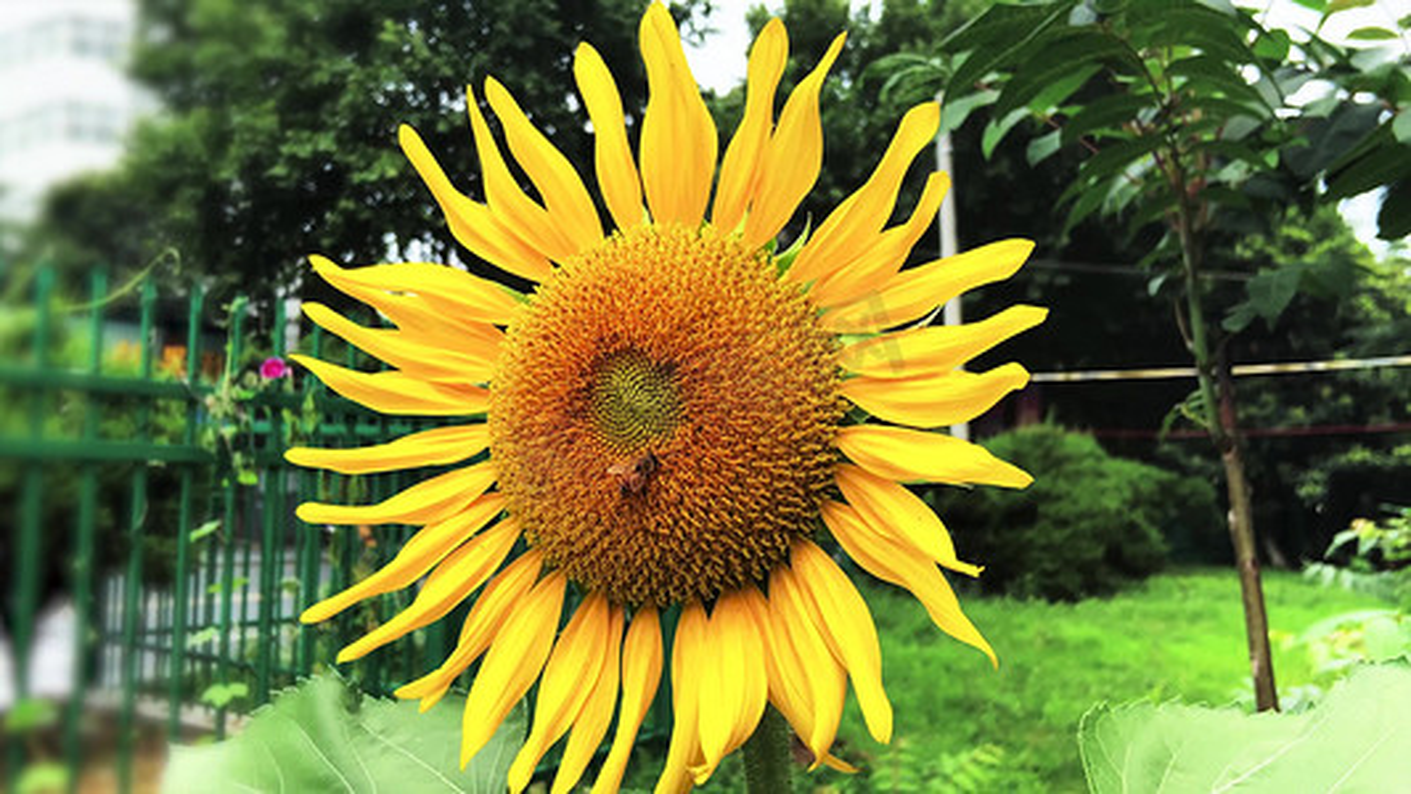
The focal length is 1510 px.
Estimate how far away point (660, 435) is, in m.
0.44
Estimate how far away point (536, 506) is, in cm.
45.1
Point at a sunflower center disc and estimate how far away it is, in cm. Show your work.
Pixel: (665, 416)
Opposite edges: (641, 602), (689, 228)
Span in pixels = √((689 − 641)² + (602 − 228)²) = 377 px
Physical span ≈ 11.1 cm
Distance from the camera = focal length × physical span / span in pixels = 1510 × 11.1 / 377 = 44.5 cm
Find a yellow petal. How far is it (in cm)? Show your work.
Pixel: (925, 287)
Opposite edges: (824, 329), (1031, 247)
Span in pixels = √((1031 − 824)² + (329 − 247)²) = 223 px
Physical span ≈ 6.2 cm
Distance from the camera = focal length × physical span / span in pixels = 1510 × 6.2 / 223 = 42.0 cm
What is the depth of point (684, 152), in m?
0.45
